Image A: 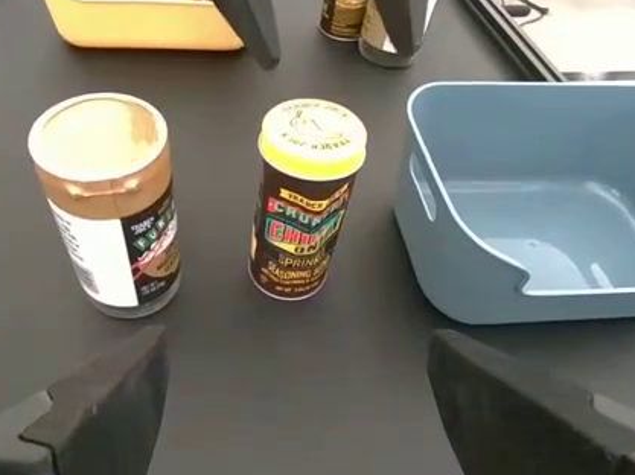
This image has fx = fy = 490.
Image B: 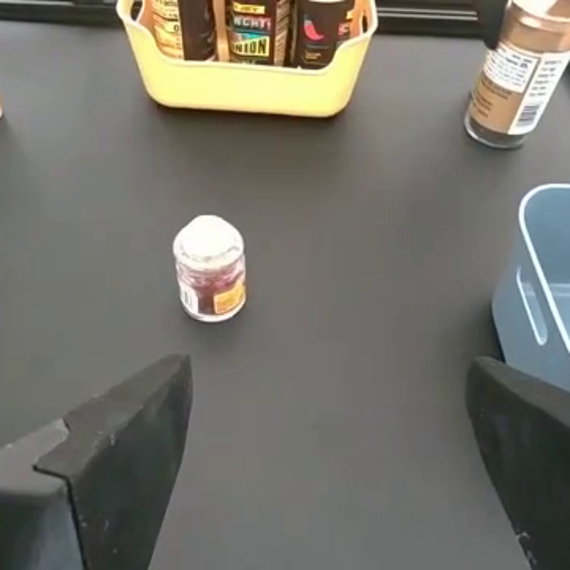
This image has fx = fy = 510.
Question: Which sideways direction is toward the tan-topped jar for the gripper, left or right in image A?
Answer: left

